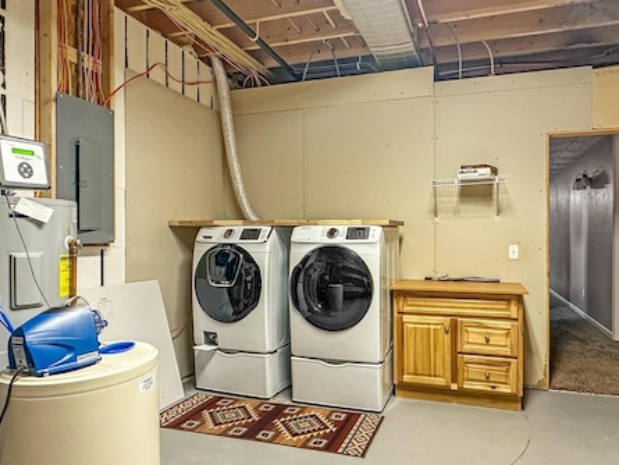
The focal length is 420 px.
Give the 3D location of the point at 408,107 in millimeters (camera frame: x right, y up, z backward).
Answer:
(883, 1091, -3612)

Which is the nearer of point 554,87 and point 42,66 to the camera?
point 42,66

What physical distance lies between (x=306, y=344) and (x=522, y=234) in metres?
1.95

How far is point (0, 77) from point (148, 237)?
4.25ft

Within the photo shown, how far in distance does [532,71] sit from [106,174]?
337cm

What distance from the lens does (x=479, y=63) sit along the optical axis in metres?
3.84

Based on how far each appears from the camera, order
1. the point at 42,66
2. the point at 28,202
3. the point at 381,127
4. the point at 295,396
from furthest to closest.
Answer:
the point at 381,127 > the point at 295,396 > the point at 42,66 > the point at 28,202

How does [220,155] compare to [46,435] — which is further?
[220,155]

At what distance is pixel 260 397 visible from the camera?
3179mm

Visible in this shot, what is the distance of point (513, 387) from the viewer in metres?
2.72

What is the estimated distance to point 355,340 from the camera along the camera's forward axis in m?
2.93

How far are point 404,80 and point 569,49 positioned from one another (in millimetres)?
1521

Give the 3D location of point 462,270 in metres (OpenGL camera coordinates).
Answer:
(1.31, -0.33, -3.40)

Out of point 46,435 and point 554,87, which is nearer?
point 46,435

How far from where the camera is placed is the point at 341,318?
2.98 meters

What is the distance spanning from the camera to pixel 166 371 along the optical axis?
3.20 metres

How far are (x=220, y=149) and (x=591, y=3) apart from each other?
3376 millimetres

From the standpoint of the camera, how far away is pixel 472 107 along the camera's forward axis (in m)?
3.42

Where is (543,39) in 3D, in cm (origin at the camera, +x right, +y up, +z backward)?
(205, 169, -348)

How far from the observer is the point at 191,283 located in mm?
3699

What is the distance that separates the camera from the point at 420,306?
300 centimetres

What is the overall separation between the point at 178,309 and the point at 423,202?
226 cm

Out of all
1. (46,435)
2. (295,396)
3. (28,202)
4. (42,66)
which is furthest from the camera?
(295,396)
